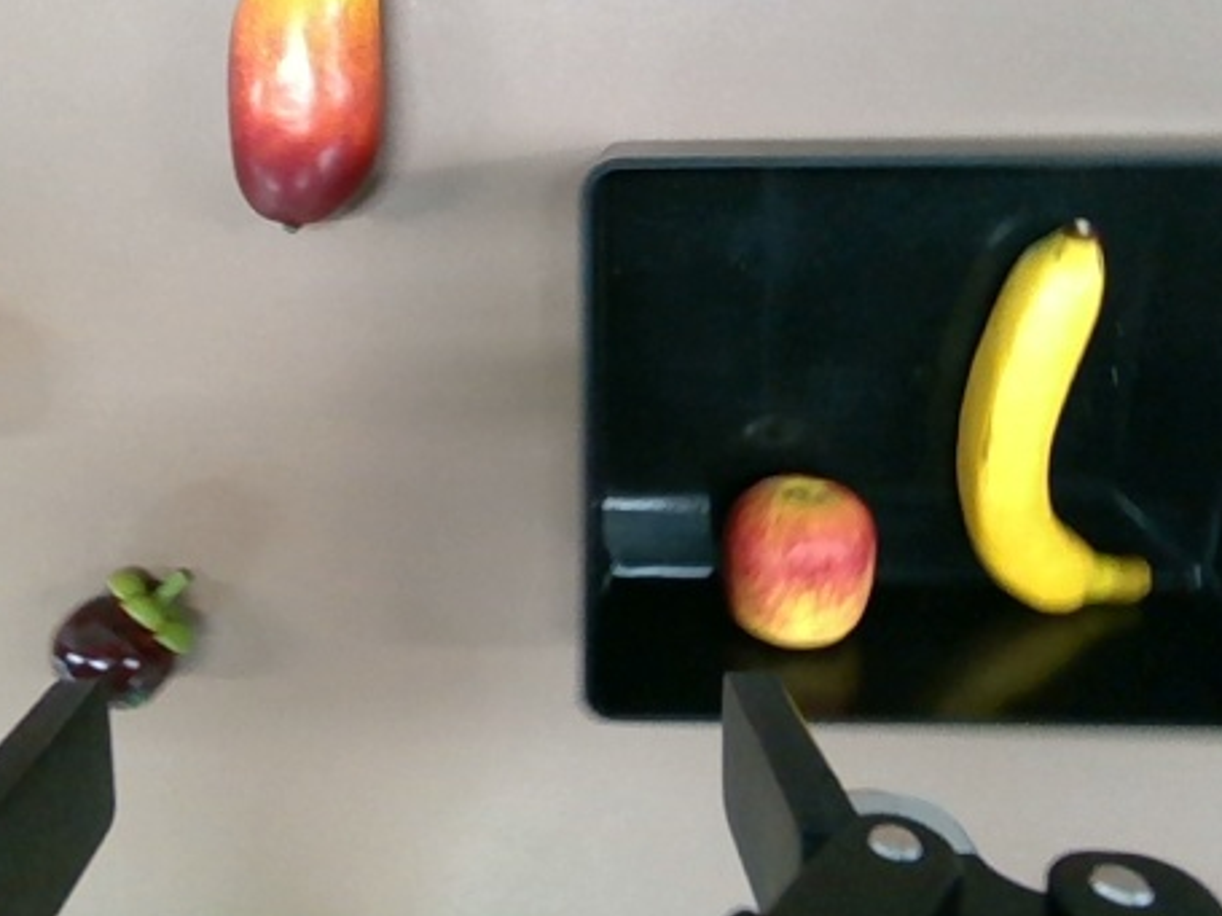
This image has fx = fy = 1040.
With image rows numbered from the top starting at zero, is the row number of the oval red-and-yellow fruit at (304, 81) smaller than that of the banana?
A) yes
B) no
A
From the camera's perspective, is 'to the right of the oval red-and-yellow fruit at (304, 81)' a wrong description of where the banana is?
A) yes
B) no
B
Knock the oval red-and-yellow fruit at (304, 81) into the apple: which way does the apple go on camera, left or right?
A) right
B) left
A
Picture a shutter sliding up over the image from the bottom. Which gets covered first: the apple or the oval red-and-yellow fruit at (304, 81)?
A) the apple
B) the oval red-and-yellow fruit
A
Suppose the image is cut down the middle and the two halves trade places. Would the apple then sit in the left-hand half?
A) yes
B) no
A
